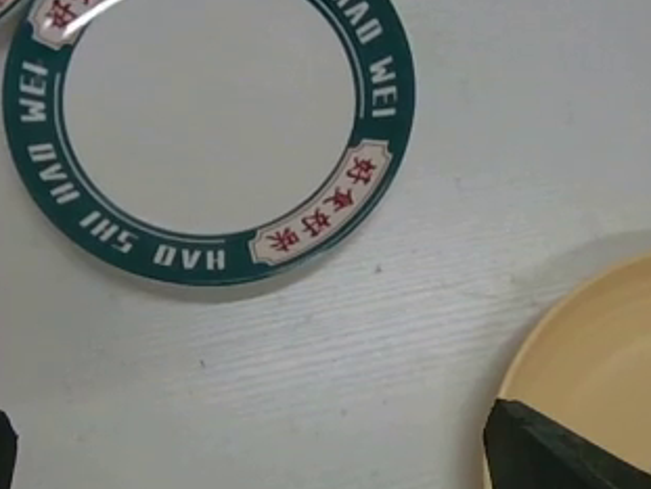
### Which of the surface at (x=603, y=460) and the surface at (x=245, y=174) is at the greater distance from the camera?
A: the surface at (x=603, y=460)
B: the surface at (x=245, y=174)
B

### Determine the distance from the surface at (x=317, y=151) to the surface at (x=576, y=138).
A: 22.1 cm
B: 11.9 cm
B

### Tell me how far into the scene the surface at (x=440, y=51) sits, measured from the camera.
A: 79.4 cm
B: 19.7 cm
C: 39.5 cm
C

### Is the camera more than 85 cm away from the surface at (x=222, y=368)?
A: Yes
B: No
B

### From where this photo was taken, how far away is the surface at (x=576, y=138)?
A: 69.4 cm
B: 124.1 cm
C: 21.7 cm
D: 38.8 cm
D

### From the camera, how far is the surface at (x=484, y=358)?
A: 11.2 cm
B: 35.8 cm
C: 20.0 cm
B

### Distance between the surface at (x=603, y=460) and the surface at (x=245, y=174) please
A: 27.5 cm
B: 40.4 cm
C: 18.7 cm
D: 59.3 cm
A

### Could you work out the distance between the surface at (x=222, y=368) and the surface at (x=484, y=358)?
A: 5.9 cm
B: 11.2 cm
B

